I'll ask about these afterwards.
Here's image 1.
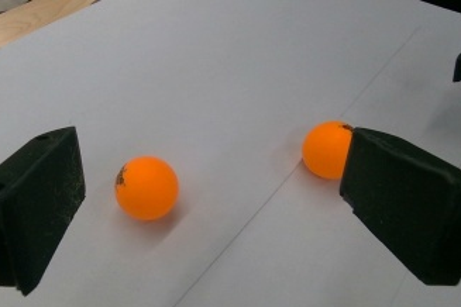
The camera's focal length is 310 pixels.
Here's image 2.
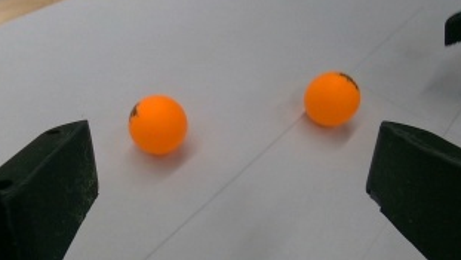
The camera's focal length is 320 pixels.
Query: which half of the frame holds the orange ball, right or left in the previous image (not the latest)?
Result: left
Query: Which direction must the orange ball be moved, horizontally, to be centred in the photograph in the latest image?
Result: right
